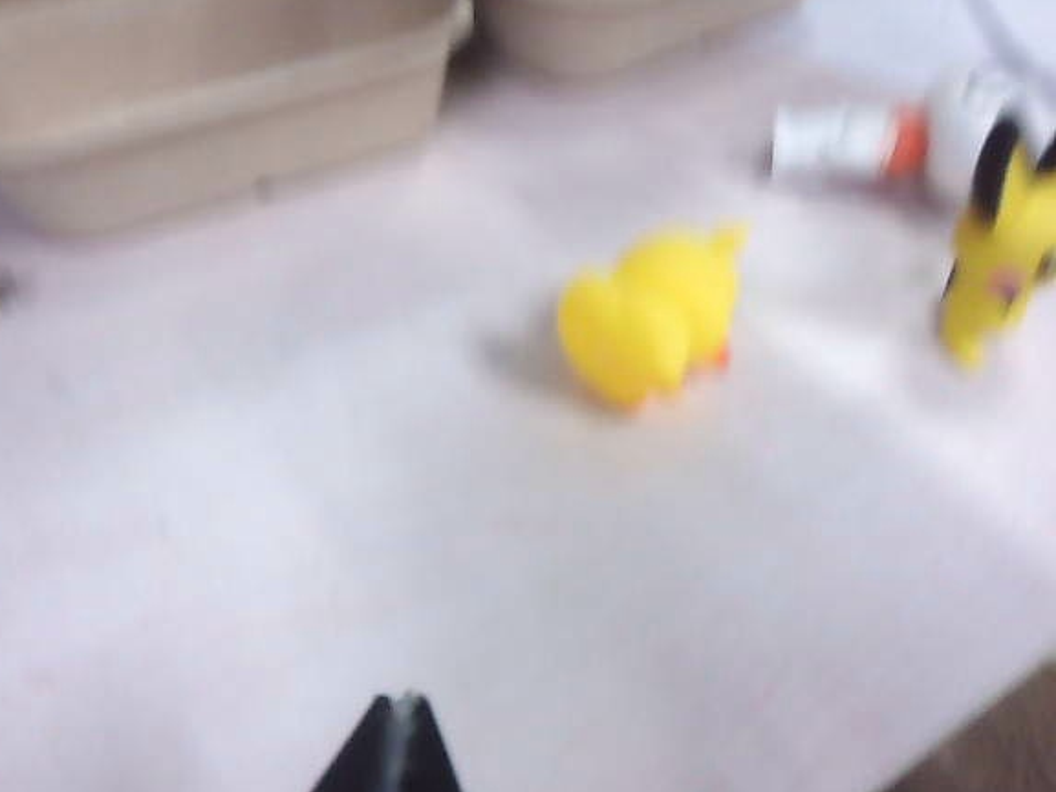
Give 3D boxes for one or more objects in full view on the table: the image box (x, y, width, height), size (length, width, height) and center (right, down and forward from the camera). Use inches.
- yellow pikachu figurine: [558, 227, 189, 183], [2.5, 1.3, 1.5], [1.6, -0.8, 8.8] in

